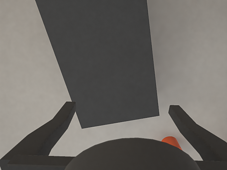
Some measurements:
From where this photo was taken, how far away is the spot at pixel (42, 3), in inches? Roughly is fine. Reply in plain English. The spot at pixel (42, 3) appears at a camera distance of 6 inches.
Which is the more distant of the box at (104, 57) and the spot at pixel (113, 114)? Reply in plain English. Of the box at (104, 57) and the spot at pixel (113, 114), the camera is farther from the spot at pixel (113, 114).
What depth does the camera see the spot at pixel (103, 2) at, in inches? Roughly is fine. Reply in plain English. In camera coordinates, the spot at pixel (103, 2) has a depth of 6 inches.
